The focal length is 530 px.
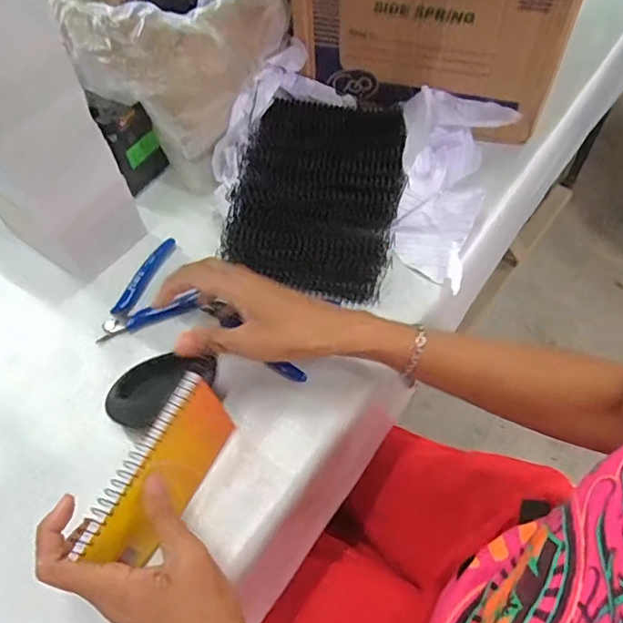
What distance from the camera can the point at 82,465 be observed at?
16.52 inches

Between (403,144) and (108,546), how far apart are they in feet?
1.438

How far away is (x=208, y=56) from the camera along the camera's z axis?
468 millimetres

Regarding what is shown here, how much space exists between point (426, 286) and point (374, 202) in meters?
0.095

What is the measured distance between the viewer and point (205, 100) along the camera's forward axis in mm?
499

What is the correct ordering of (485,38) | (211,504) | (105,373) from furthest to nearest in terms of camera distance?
(485,38) > (105,373) > (211,504)

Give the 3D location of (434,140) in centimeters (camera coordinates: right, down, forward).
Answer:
(12.5, -17.4, 53.9)

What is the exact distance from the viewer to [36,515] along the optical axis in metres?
0.400

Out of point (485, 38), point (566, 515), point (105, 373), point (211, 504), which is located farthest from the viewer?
point (485, 38)

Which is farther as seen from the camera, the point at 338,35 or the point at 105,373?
the point at 338,35

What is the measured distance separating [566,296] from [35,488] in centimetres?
130.8

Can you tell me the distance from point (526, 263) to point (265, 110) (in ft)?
3.320

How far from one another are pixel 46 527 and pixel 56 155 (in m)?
0.294

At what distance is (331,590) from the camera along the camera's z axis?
52.6 centimetres

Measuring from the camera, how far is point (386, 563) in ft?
1.862

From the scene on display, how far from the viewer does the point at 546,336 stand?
4.455ft

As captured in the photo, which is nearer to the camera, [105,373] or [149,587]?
[149,587]

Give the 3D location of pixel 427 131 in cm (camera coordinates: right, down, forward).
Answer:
(11.9, -18.3, 54.1)

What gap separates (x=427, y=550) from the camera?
0.550 m

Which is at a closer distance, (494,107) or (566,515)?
(566,515)

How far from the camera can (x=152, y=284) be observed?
50.6 cm

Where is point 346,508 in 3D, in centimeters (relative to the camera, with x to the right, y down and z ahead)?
(4.1, 22.7, 61.5)

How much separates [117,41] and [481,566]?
1.715ft
